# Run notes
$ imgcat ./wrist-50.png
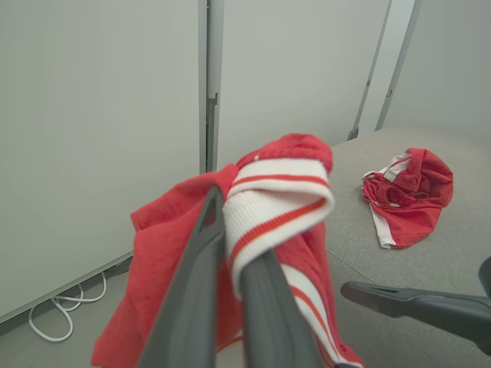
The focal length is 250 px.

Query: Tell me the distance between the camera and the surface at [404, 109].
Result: Roughly 1274 millimeters
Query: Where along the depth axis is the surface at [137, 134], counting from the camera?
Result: Roughly 596 millimeters
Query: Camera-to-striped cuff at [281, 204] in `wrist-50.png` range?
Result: Roughly 76 millimeters
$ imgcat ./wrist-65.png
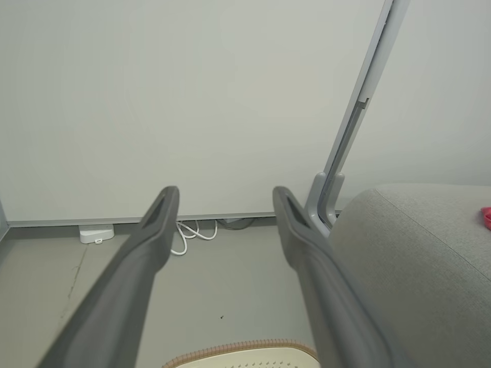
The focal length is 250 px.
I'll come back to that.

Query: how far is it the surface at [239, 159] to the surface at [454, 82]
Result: Roughly 760 millimeters
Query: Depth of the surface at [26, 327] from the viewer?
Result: Roughly 488 millimeters
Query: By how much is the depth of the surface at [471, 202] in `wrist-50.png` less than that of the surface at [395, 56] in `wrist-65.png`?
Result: 176 millimeters
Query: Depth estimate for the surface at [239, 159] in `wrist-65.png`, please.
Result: Roughly 741 millimeters
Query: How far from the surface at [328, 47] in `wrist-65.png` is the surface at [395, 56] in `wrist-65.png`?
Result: Roughly 225 millimeters
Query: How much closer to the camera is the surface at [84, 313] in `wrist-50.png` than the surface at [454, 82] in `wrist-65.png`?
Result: 187 millimeters
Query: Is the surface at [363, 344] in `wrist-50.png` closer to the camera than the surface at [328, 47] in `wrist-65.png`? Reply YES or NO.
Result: YES
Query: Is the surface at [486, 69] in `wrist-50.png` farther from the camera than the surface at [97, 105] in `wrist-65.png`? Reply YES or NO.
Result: YES
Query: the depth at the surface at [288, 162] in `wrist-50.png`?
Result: Roughly 82 millimeters
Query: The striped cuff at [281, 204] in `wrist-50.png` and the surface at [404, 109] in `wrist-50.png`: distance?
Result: Roughly 1486 millimeters
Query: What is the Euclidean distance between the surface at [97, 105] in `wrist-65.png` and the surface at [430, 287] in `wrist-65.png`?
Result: Roughly 753 millimeters
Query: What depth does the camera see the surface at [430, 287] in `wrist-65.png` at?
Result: Roughly 433 millimeters
